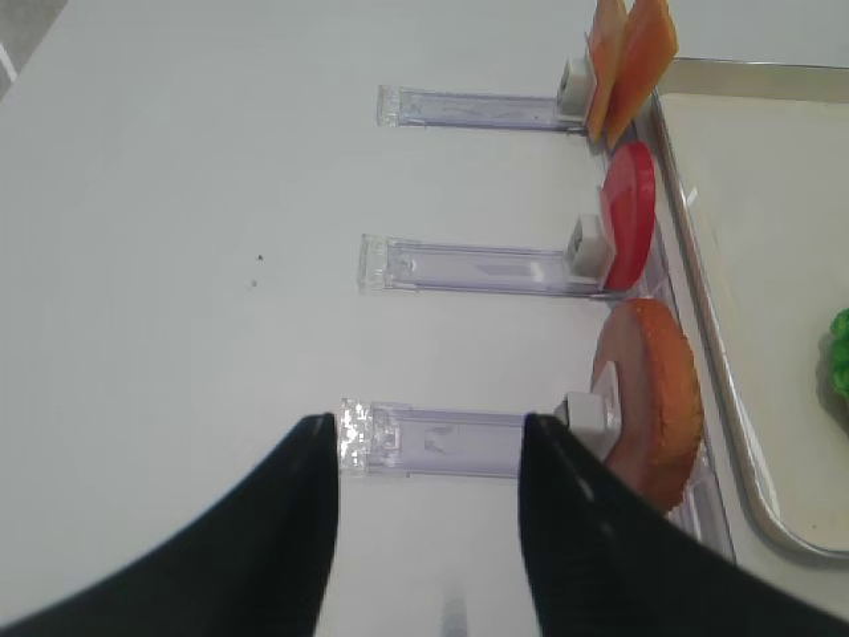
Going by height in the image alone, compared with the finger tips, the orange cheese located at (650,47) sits higher.
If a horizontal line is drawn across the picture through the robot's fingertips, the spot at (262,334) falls above it.
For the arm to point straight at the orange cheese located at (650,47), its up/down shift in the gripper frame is 6.3cm up.
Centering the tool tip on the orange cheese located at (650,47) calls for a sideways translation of 13.7cm right.
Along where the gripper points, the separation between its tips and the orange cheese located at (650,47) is 31.6cm.
